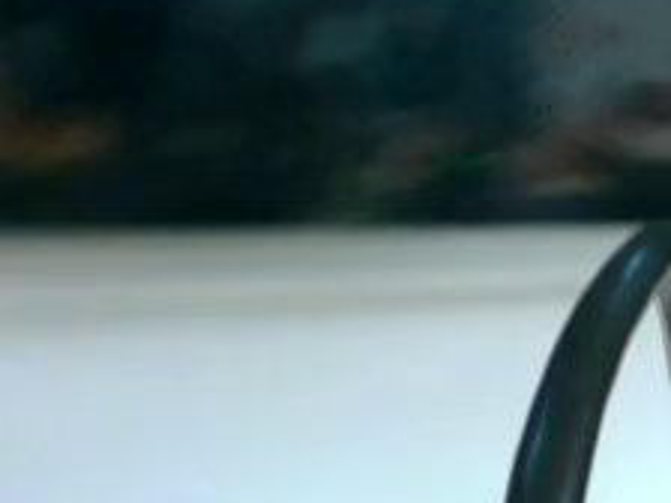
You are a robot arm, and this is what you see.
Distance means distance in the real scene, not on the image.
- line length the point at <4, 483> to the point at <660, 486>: 392 mm
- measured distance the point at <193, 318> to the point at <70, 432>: 86 mm
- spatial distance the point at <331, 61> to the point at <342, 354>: 171 mm
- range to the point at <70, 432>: 536 mm
